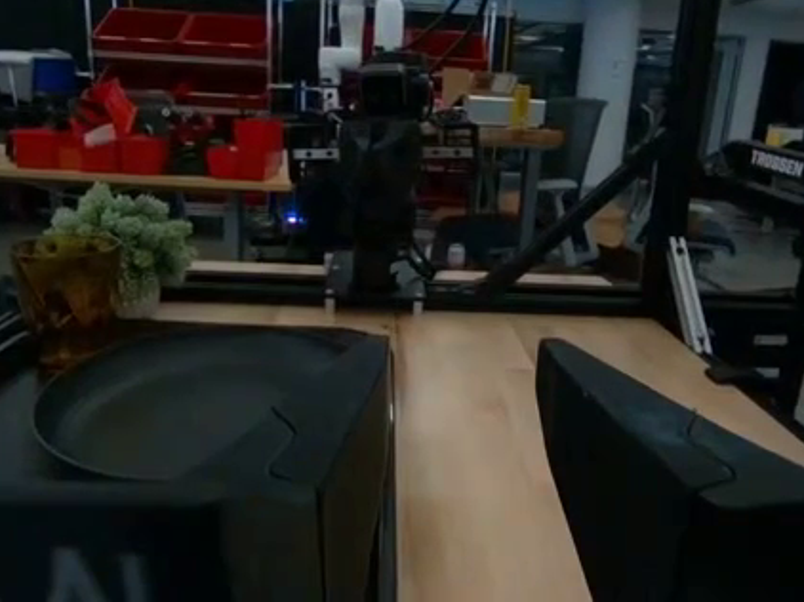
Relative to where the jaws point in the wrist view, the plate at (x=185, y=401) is 8.7 inches down.
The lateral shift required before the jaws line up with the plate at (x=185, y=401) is 7.9 inches to the left.
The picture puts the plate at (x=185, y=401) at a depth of 19.7 inches.
